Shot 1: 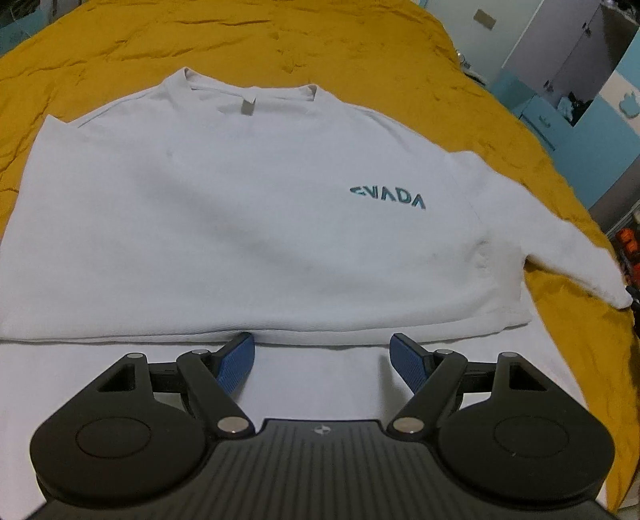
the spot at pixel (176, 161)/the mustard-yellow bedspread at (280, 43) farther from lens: mustard-yellow bedspread at (280, 43)
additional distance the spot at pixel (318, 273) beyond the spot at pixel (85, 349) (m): 0.074
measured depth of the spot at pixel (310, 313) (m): 0.174
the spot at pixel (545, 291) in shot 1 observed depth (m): 0.286
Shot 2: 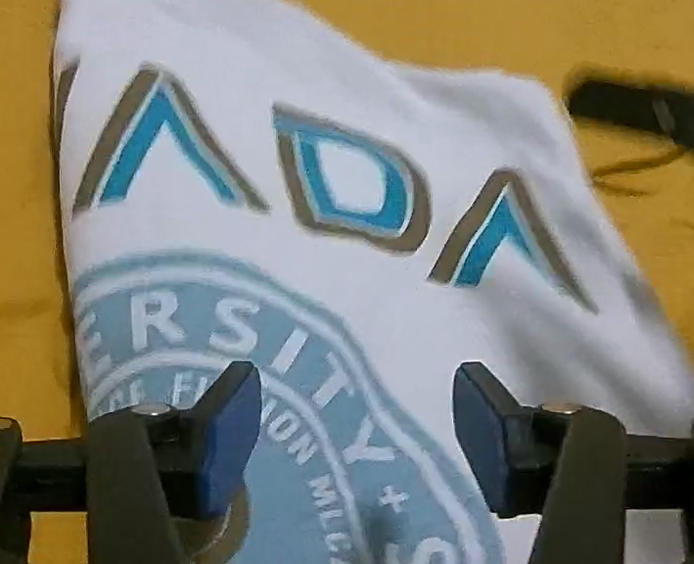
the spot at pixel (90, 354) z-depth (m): 0.194
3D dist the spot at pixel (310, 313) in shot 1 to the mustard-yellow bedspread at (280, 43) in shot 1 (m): 0.571
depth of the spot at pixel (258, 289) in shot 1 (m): 0.174
